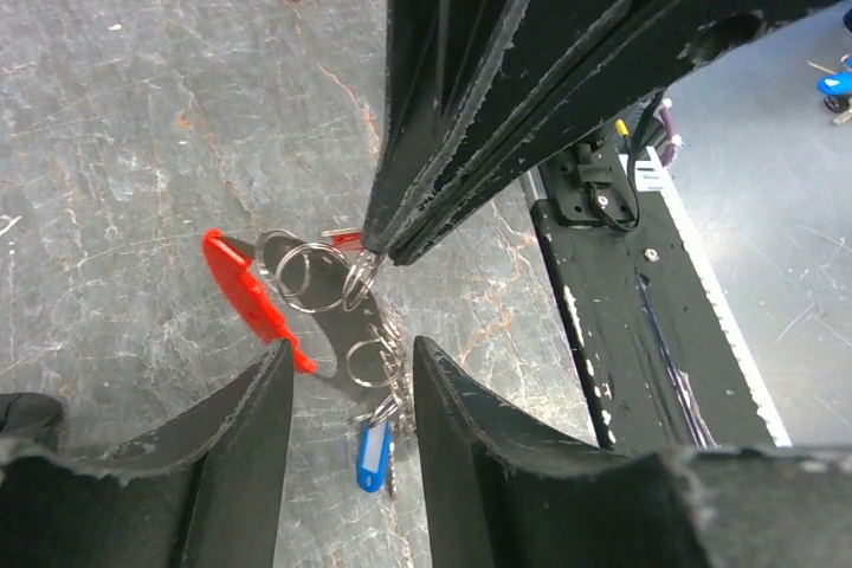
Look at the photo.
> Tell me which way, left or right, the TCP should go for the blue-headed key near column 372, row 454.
right
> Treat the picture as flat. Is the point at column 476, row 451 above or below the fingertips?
below
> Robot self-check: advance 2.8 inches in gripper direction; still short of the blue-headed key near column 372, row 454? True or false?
false
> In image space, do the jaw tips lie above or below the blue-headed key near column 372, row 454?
above
